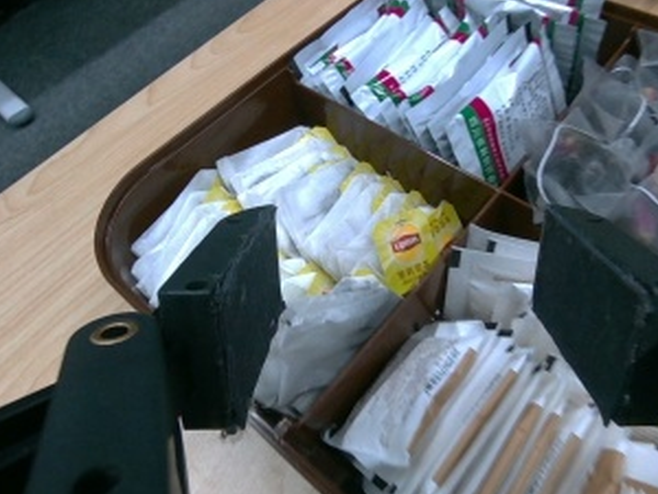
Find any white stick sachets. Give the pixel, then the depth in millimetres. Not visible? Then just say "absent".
column 483, row 427, 143 millimeters
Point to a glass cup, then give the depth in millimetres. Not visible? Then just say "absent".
absent
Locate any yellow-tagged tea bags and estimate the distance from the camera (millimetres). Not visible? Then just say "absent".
column 352, row 225, 210 millimeters
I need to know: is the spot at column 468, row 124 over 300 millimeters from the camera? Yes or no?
No.
